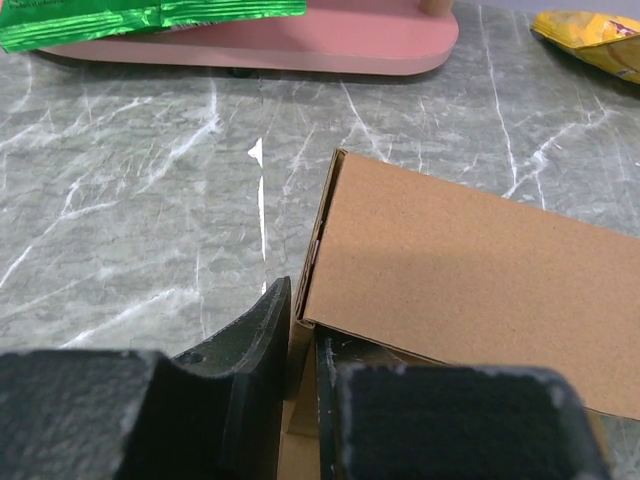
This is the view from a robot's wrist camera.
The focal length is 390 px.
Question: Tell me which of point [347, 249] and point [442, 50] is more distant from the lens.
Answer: point [442, 50]

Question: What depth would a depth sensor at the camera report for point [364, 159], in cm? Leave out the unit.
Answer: 12.0

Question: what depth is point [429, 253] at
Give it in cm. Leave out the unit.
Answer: 10.7

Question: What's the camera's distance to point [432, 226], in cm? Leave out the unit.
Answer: 11.1

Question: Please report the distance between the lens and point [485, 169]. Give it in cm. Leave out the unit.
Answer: 30.2

